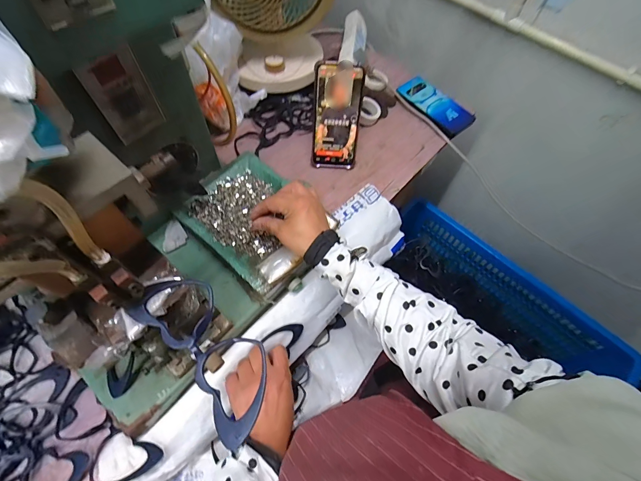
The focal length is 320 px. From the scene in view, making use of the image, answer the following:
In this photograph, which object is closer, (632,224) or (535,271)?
(632,224)

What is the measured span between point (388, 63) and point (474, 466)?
2.488 ft

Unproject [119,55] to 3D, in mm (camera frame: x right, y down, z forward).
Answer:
(-176, -161, 275)

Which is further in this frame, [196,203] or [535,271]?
[535,271]

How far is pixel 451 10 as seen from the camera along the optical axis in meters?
0.77

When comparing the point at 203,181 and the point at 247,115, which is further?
the point at 247,115

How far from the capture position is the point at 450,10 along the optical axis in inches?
30.32

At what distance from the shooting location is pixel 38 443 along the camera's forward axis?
1.212 feet

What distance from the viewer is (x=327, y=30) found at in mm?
917

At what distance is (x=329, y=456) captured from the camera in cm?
27.6

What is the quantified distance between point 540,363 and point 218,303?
356 millimetres

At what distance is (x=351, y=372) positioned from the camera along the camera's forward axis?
511 mm

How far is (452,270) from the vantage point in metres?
1.07

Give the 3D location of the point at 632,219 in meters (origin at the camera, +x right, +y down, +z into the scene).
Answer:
(0.768, -0.052, 0.791)

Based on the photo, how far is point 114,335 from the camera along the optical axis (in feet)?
0.87

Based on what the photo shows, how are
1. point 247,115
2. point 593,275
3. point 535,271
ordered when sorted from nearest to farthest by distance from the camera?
point 247,115, point 593,275, point 535,271

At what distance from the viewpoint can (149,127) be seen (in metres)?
0.34

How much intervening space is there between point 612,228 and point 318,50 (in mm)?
872

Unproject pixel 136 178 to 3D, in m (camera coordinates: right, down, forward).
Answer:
(-0.130, -0.044, 0.222)

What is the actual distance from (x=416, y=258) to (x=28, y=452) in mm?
946

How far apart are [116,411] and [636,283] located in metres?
1.19

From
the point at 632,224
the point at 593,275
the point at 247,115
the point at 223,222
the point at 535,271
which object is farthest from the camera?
the point at 535,271

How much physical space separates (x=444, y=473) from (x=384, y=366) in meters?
0.24
